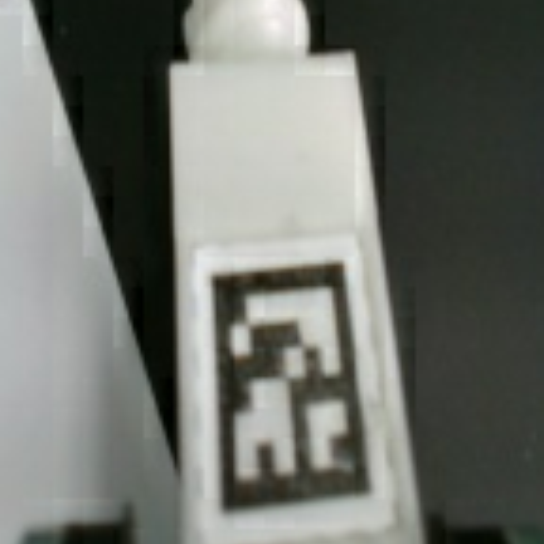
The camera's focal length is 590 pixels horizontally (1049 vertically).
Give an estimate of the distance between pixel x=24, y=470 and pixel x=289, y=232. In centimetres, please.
5.5 centimeters.
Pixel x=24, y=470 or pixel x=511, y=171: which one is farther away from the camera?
Pixel x=511, y=171.
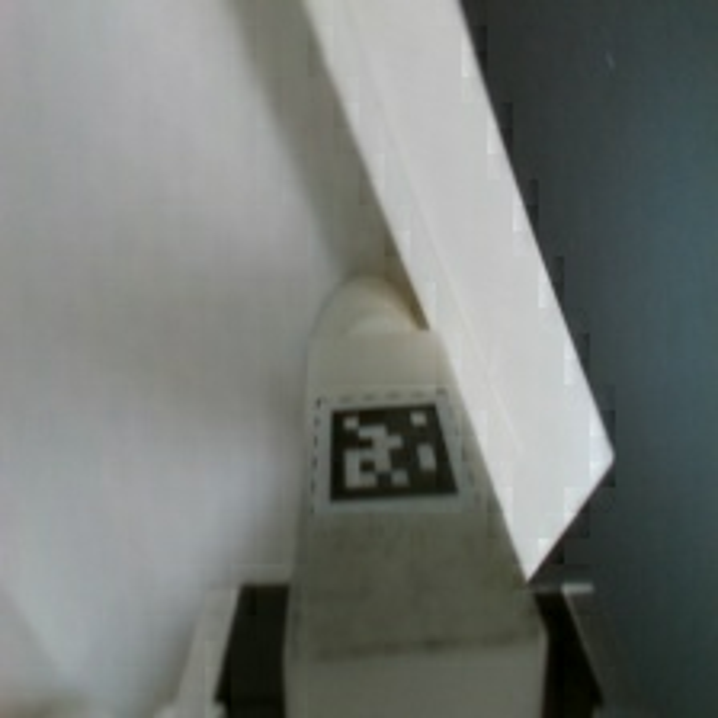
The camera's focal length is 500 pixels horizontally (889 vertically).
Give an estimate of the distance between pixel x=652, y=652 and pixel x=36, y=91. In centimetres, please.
22.1 centimeters.
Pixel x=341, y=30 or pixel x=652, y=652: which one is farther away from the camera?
Pixel x=652, y=652.
